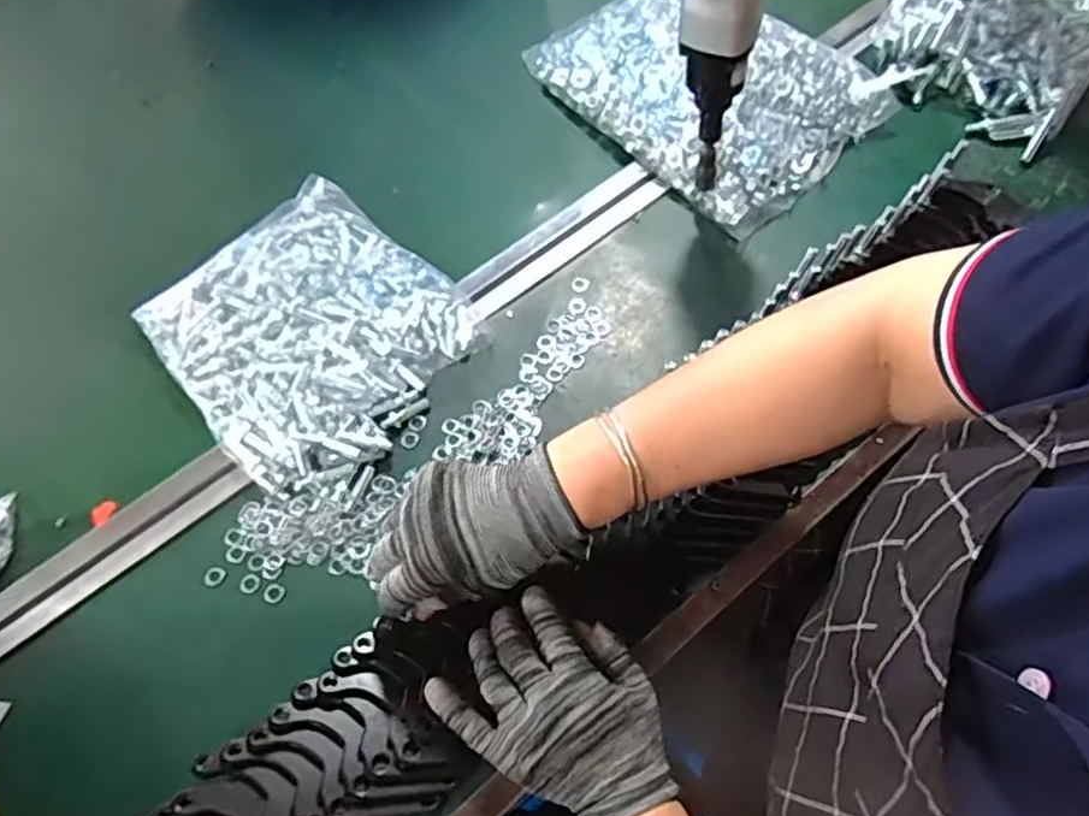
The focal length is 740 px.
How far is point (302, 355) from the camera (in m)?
0.535
